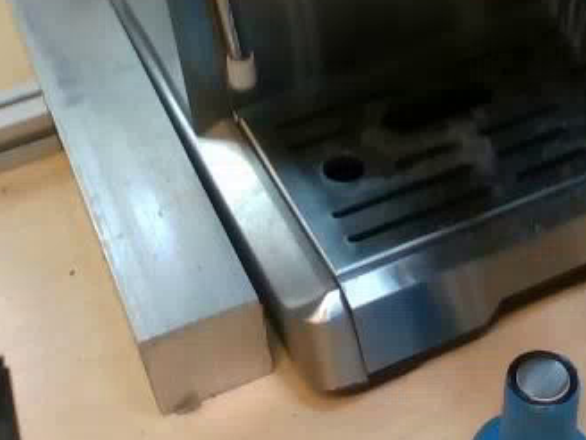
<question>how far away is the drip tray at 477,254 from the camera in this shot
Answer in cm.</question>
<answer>43.6</answer>
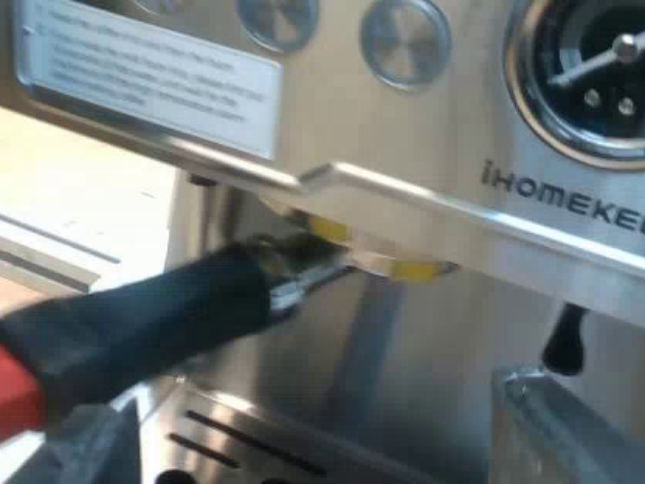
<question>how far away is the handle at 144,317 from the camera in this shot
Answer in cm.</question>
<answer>25.5</answer>
